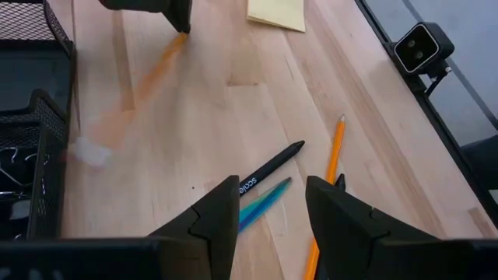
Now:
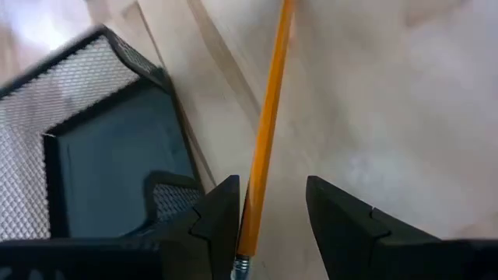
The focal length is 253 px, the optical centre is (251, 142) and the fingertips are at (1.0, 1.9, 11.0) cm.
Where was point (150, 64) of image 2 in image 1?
[65, 35]
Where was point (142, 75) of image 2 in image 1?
[58, 38]
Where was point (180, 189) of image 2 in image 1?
[53, 112]
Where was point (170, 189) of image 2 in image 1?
[46, 107]
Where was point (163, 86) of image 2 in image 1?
[69, 53]
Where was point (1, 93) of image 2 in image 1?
out of view
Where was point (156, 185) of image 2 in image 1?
[38, 98]
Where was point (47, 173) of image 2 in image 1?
out of view
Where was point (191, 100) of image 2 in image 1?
[86, 71]
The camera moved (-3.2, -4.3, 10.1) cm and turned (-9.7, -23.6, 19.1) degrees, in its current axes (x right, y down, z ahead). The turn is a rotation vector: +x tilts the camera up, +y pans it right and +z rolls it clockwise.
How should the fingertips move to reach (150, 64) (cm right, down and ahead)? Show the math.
Same point in image 1: (65, 35)
Lens distortion: small, but the point shifts too little to triangulate reliably
Estimated depth ~ 15.6 cm
Right of the camera = (x - centre x) * depth / focal length = (150 - 251) * 15.6 / 253 = -6.2 cm
Down from the camera = (y - centre y) * depth / focal length = (64 - 142) * 15.6 / 253 = -4.8 cm
From the fingertips = (right, down, depth) - fingertips = (-6.2, -4.8, 15.6) - (1.0, 1.9, 11.0) = (-7.2, -6.7, 4.6) cm
Would the fingertips close on that exact spot? no
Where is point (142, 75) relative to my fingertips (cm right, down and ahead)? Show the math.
Same point in image 1: (58, 38)
Lens distortion: small
Without the rotation = (58, 38) rotated by (9.7, 23.6, -19.1) degrees = (157, 58)
Shift in y = 58 - 75 = -17 px
Pixels from centre = 58 - 142 = -84 px
Depth = (focal length * move down - pixels from centre * move ahead) / shift = (253 * (-4.3) - (-84) * 10.1) / (-17) = (-1087.9 - (-848.4)) / (-17) = -239.5 / (-17) = 14.1 cm
Right of the camera = (x - centre x) * depth / focal length = (142 - 251) * 14.1 / 253 = -6.1 cm
Down from the camera = (y - centre y) * depth / focal length = (75 - 142) * 14.1 / 253 = -3.7 cm
From the fingertips = (right, down, depth) - fingertips = (-6.1, -3.7, 14.1) - (1.0, 1.9, 11.0) = (-7.1, -5.6, 3.1) cm
Would the fingertips close on that exact spot? no
